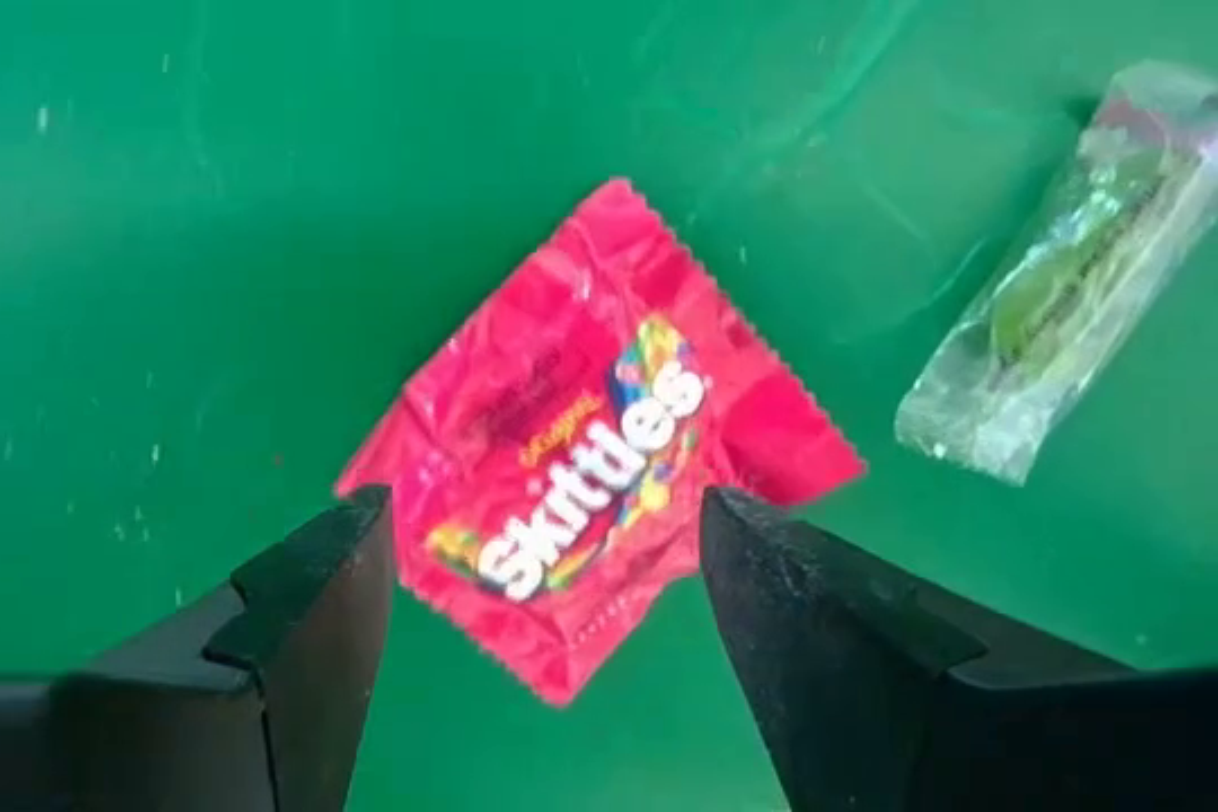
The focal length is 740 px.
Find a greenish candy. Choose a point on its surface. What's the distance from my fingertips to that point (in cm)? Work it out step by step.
Where the fingertips would meet: pixel (571, 528), depth ≈ 10.9 cm
Greenish candy: pixel (1065, 269), depth ≈ 13.4 cm
Forward = object depth - fingertip depth = 13.4 - 10.9 = 2.5 cm
Right of the fingertips ≈ 9.4 cm
Down from the fingertips ≈ -4.3 cm
Distance = √(forward² + right² + down²) = √(2.5² + 9.4² + (-4.3)²) = 10.6 cm
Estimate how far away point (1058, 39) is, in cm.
12.5
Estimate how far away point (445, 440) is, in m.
0.142
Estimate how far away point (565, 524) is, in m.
0.148
